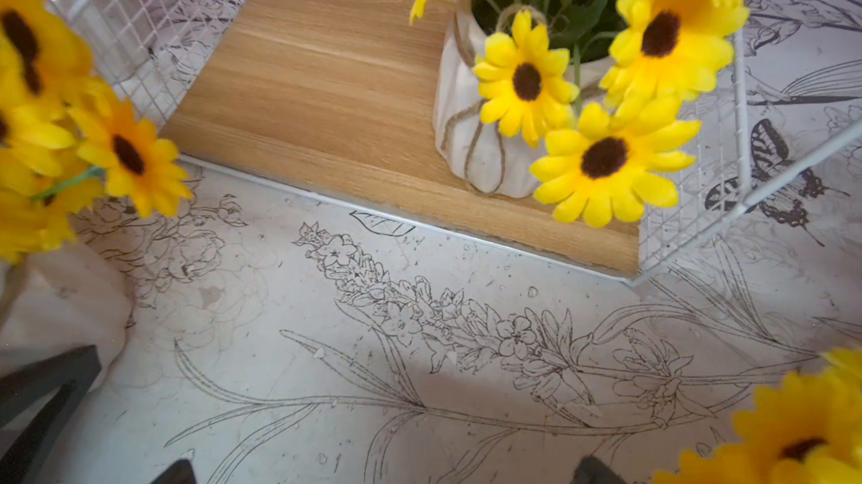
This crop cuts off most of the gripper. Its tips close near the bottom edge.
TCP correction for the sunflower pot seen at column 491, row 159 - Right: 54 mm, up: 44 mm
